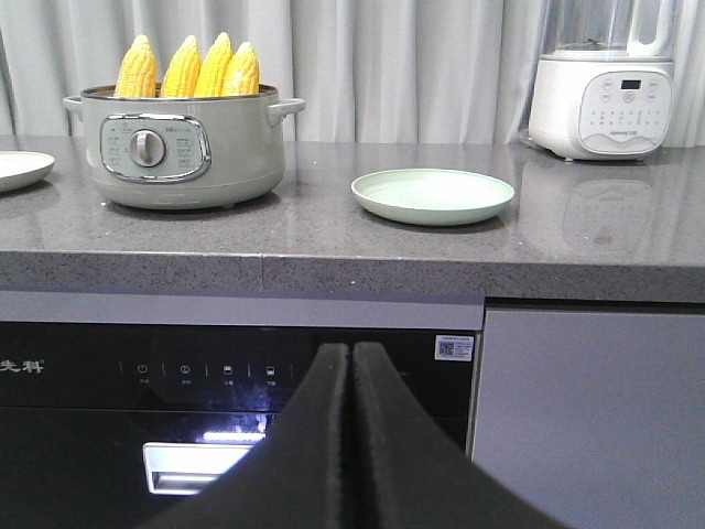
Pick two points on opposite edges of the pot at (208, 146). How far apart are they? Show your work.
Actual span ~ 22.8 cm
Endpoints: (86, 148), (282, 146)
Span in the image = sqrt((282 - 86)**2 + (148 - 146)**2) = 196 px
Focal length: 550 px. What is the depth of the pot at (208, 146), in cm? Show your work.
Depth = focal length * actual span / span in the image = 550 * 22.8 / 196 = 64.0 cm
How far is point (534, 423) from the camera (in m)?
0.610
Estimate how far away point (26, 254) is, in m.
0.552
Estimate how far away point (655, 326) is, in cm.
55.8
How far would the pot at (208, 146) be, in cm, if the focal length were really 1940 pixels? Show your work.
Depth = focal length * actual span / span in the image = 1940 * 22.8 / 196 = 225.7 cm
